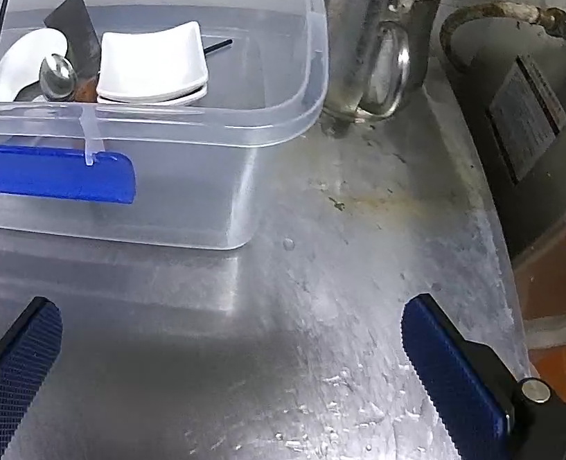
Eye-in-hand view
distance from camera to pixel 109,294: 23.9 cm
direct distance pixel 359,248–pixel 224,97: 16.3 cm
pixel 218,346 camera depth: 23.6 cm
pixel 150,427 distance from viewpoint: 20.7 cm
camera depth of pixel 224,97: 33.4 cm
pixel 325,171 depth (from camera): 30.7 cm
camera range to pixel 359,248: 28.0 cm
